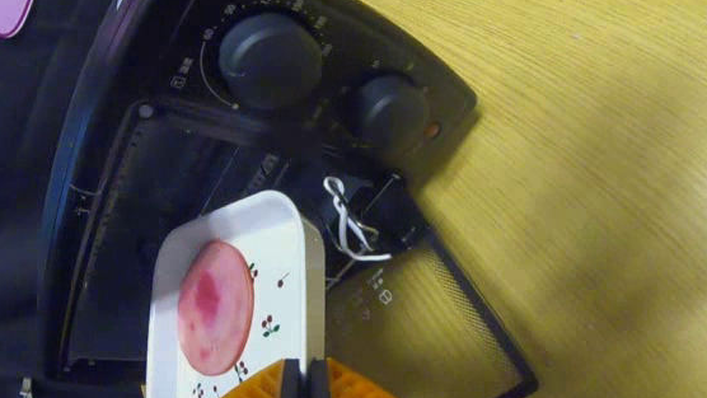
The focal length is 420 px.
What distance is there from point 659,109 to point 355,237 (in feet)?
0.58

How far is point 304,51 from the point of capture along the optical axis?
12.9 cm

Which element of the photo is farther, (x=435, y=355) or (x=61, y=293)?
(x=435, y=355)

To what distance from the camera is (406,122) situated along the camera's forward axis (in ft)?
0.57

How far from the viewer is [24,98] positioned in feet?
1.62

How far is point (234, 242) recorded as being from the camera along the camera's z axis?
20.2 centimetres

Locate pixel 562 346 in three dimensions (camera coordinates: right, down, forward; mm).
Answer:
(106, 83, 177)

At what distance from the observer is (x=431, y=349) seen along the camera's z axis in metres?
0.23

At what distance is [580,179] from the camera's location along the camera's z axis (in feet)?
0.62

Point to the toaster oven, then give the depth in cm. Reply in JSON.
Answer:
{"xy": [200, 102], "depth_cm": 14.1}

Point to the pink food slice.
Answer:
[215,305]

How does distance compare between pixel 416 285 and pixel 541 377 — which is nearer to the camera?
pixel 541 377

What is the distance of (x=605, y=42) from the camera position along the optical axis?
18.1 centimetres

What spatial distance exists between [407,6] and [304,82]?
21.0 cm

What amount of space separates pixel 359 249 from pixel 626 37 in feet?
0.66

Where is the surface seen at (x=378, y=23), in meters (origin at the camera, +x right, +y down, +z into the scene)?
(0.011, -0.080, 0.153)

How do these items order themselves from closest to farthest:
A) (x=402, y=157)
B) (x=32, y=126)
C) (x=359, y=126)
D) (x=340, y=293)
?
(x=359, y=126) → (x=402, y=157) → (x=340, y=293) → (x=32, y=126)

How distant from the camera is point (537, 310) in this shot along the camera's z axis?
191 mm

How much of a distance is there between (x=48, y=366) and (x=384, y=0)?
426 mm
